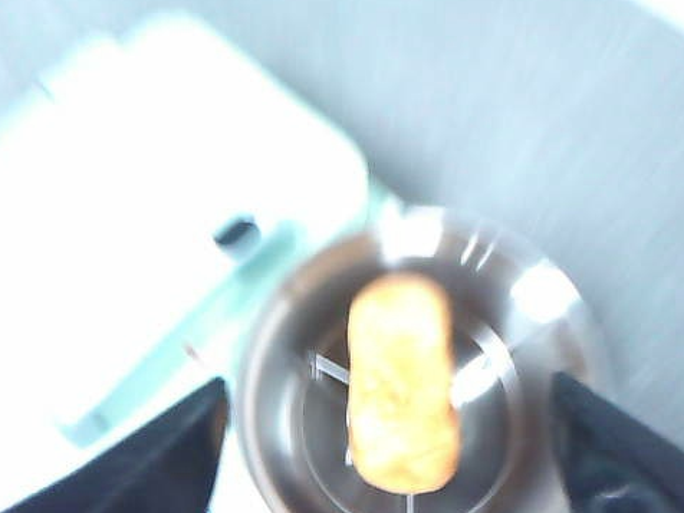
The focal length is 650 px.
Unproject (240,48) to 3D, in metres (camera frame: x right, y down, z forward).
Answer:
(-0.076, -0.158, 0.494)

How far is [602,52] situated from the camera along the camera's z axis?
19.12 inches

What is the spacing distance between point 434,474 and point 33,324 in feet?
0.665

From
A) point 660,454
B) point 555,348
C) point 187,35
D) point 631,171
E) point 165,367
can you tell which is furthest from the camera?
point 631,171

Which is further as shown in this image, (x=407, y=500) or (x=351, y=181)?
(x=351, y=181)

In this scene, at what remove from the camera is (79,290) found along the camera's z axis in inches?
13.00

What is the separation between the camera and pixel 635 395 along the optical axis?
15.69 inches

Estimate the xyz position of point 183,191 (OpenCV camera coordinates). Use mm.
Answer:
(-84, -34, 349)

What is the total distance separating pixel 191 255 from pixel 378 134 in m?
0.212

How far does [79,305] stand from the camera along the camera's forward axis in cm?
32.8

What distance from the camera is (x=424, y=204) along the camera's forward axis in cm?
44.8

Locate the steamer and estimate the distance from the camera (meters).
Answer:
(413, 394), 0.270 meters

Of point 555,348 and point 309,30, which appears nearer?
point 555,348

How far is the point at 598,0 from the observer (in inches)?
19.69

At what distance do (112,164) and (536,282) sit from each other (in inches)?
9.03

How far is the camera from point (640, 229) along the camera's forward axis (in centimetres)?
43.7

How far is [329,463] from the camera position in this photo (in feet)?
0.948

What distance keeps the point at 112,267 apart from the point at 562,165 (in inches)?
12.07
